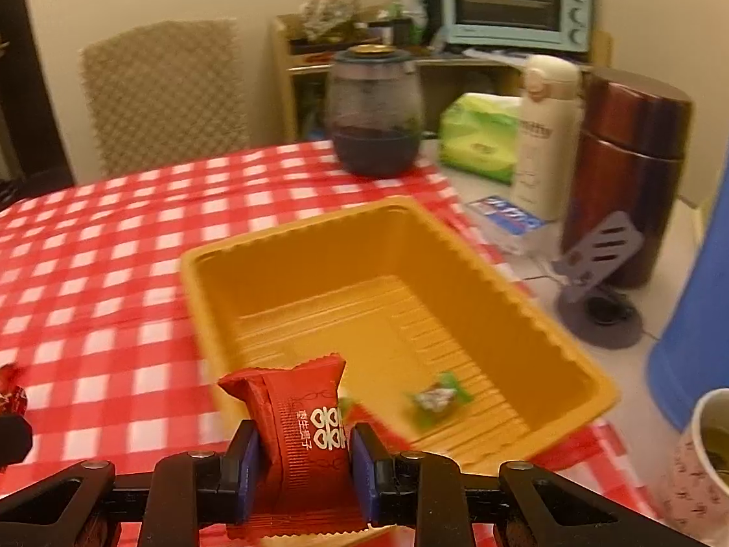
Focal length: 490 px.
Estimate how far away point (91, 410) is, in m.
0.35
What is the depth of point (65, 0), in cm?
109.4
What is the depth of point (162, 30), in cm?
104.9
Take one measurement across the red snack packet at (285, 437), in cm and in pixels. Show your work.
True span ~ 4.8 cm
Edges: (277, 369), (297, 534)
Span in pixels = sqrt((297 - 277)**2 + (534 - 369)**2) = 166 px
